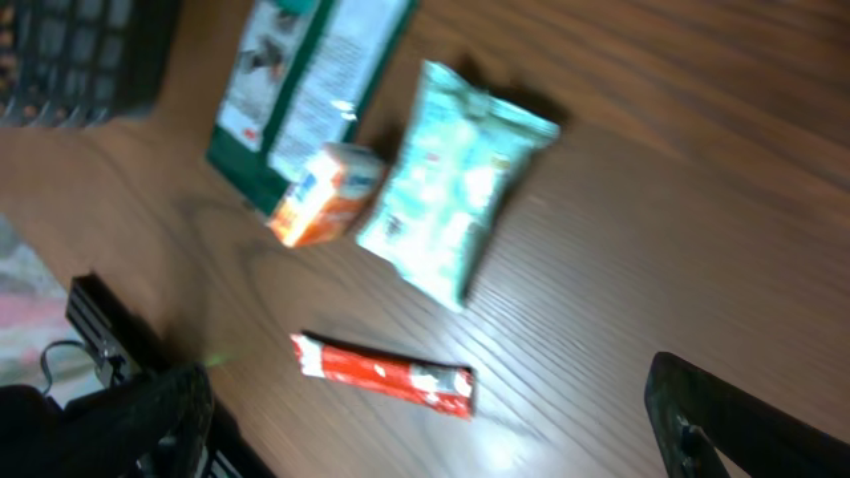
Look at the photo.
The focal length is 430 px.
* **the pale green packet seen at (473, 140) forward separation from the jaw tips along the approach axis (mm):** 167
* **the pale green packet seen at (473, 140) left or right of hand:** right
